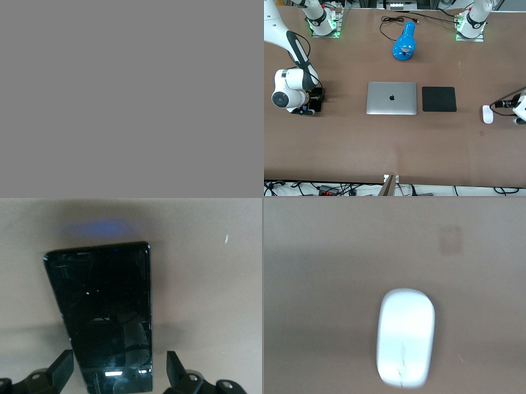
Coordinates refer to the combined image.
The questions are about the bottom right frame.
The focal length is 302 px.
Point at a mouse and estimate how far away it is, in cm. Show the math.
Location: (405, 338)
Endpoints: (399, 386), (410, 288)
Apparent span = √((410 − 399)² + (386 − 288)²) = 99 px
True span ≈ 11.8 cm
Distance from the camera = focal length × true span / apparent span = 302 × 11.8 / 99 = 36.0 cm
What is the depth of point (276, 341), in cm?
36.1
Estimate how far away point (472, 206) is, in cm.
31.4
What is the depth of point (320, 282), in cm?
34.0
